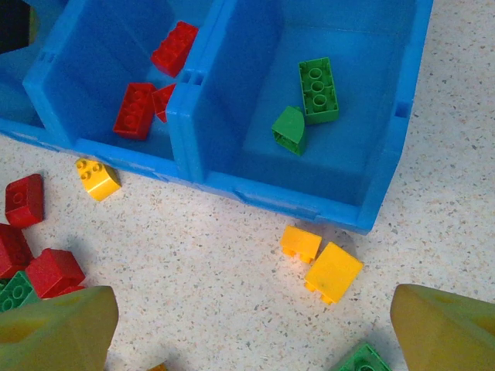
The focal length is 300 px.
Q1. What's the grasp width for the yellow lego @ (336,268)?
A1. 3.1 centimeters

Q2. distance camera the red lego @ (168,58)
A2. 36.0 centimeters

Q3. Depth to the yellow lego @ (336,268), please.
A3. 24.1 centimeters

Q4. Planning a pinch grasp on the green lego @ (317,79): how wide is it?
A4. 3.2 centimeters

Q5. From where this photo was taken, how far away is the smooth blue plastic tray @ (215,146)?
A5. 26.5 centimeters

